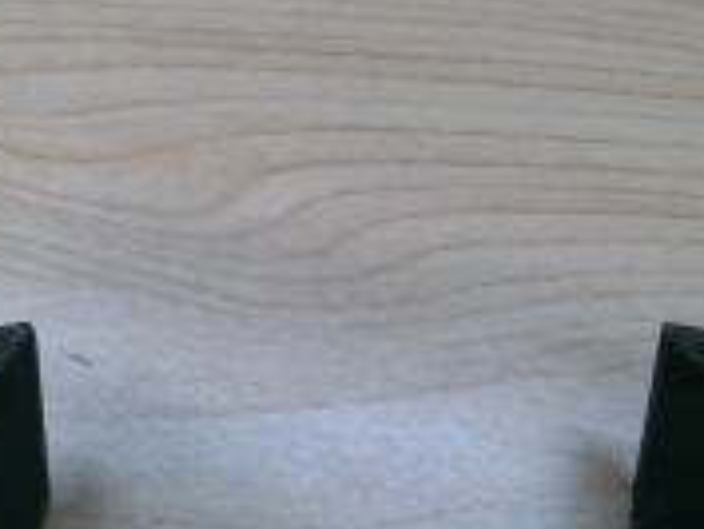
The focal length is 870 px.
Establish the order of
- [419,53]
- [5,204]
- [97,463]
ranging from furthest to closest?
[419,53]
[5,204]
[97,463]

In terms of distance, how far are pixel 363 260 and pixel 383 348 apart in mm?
14

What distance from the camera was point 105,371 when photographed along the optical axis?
4.28 inches

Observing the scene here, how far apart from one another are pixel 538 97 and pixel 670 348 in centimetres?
6.3

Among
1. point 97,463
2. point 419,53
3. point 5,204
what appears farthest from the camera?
point 419,53

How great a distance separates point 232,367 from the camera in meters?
0.110

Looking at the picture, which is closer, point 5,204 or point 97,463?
point 97,463

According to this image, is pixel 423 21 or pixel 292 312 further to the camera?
pixel 423 21

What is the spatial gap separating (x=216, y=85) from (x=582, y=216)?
5.9 centimetres

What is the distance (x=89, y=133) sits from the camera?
131 millimetres

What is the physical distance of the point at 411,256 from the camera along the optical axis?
12.2cm

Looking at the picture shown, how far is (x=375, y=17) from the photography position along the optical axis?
14.8cm

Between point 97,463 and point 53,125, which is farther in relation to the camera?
point 53,125

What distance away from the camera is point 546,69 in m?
0.144

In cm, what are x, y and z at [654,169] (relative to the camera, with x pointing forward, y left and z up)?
(13.3, -4.4, 1.4)

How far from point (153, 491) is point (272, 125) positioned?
6.0 centimetres

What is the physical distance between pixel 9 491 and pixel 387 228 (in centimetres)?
6.5

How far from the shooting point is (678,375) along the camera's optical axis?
8.5 cm

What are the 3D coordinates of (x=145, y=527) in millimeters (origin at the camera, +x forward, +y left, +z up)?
(98, 24, -31)

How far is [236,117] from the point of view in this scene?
0.441ft

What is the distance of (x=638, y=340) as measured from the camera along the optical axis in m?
0.117

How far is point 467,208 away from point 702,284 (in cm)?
3.3

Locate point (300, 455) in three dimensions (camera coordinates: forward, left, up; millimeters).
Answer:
(104, 6, -23)
